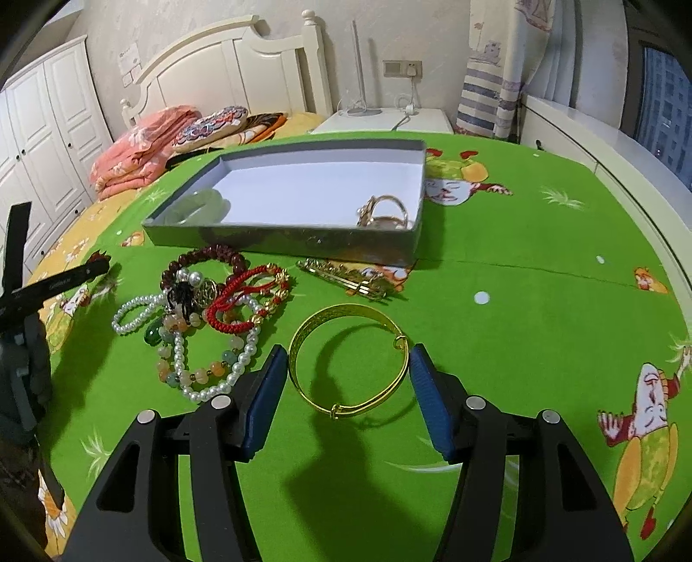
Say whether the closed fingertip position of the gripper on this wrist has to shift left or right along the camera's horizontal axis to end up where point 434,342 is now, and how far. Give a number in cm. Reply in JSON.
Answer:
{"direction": "right", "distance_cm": 4.8}

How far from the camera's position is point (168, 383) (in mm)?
133

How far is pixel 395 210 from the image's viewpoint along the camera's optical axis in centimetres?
22.1

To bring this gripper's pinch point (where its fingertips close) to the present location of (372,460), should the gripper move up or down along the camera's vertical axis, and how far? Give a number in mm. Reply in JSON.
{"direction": "down", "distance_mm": 46}

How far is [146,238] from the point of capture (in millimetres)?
269

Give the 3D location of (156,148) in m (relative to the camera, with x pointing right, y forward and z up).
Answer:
(-0.947, 0.938, 0.679)

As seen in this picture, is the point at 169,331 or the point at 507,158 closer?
the point at 169,331

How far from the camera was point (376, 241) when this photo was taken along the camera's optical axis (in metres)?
0.170

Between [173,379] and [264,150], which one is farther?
[264,150]

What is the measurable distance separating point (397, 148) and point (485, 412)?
28.2 centimetres

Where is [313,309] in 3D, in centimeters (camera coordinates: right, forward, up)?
(-2.2, 16.8, -1.5)

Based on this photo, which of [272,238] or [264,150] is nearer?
[272,238]

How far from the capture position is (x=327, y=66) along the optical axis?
3.036 ft

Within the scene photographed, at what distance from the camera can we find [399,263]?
179 mm

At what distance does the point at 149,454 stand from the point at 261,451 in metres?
0.080

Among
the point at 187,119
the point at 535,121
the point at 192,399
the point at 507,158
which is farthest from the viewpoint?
the point at 187,119

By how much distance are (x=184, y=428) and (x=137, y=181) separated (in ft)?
4.827

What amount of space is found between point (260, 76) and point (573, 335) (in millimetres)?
1482

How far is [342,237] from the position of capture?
0.174 m

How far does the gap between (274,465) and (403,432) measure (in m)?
0.067

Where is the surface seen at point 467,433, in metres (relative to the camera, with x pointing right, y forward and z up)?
(0.035, 0.064, -0.043)

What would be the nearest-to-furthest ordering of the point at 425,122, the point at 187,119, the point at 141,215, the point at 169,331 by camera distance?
the point at 169,331 → the point at 141,215 → the point at 425,122 → the point at 187,119

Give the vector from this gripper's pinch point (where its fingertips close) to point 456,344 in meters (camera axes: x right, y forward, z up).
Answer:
(0.060, 0.010, 0.004)

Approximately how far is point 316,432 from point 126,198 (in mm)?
1441

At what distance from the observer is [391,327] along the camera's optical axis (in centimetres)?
14.6

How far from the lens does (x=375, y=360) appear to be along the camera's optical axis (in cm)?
14.1

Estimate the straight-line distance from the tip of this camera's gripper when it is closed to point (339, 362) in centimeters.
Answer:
1.6
